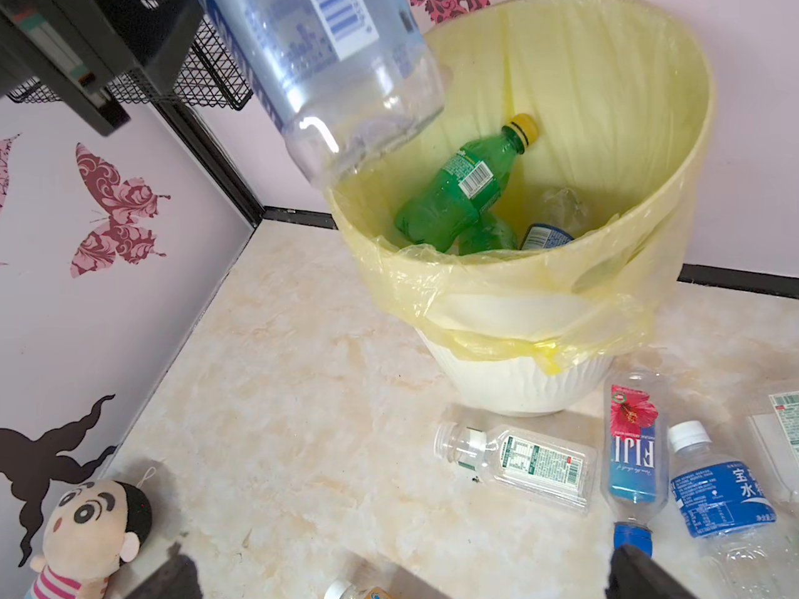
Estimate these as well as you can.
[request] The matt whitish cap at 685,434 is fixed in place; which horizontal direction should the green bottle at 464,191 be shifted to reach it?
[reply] right
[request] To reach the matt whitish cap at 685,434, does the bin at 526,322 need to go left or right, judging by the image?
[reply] right
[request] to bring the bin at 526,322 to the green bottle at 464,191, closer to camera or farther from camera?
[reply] farther
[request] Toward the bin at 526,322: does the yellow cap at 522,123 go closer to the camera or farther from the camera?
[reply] closer
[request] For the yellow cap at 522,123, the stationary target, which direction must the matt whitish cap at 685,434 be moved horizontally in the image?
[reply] left
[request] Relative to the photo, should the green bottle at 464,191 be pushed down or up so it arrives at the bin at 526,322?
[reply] down
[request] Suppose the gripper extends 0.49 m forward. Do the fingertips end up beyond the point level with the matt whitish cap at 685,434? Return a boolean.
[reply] True
